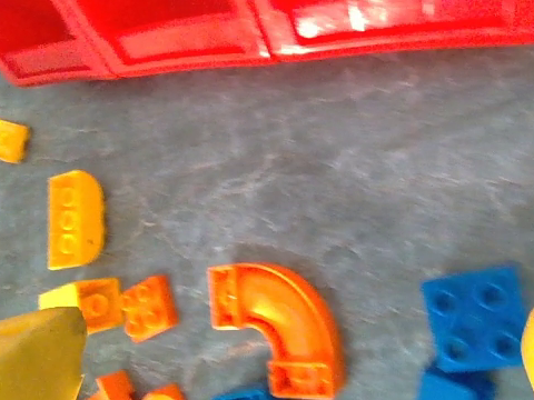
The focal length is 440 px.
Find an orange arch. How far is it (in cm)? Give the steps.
Location: (277, 330)
Endpoints: (226, 265), (338, 391)
Size in pixels = sqrt((338 - 226)**2 + (391 - 265)**2) = 169 px
True size ~ 8.2 cm
Depth = focal length * true size / size in pixels = 440 * 8.2 / 169 = 21.3 cm
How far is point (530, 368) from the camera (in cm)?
9.2
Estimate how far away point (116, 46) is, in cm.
25.7
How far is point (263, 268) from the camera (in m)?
0.225
